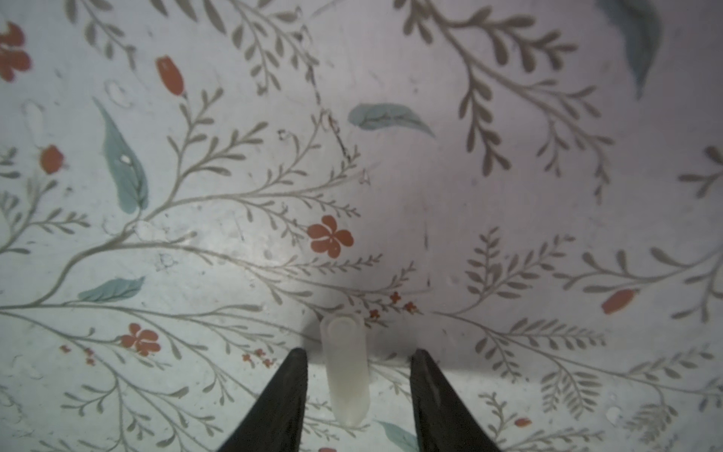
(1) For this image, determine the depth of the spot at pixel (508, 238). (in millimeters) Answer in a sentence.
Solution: The camera is 82mm from the spot at pixel (508, 238).
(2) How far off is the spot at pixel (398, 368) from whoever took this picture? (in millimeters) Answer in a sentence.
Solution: It's 100mm away.
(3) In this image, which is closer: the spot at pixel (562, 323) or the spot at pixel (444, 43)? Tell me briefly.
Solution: Looks like the spot at pixel (444, 43).
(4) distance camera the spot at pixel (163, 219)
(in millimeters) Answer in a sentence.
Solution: The spot at pixel (163, 219) sits about 85mm away.
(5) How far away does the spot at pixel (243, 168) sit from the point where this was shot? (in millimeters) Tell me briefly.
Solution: Maybe 78mm.
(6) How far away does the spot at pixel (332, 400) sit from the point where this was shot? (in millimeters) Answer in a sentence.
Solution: Its depth is about 101mm.
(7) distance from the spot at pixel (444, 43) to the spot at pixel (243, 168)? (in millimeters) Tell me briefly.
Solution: Roughly 66mm.
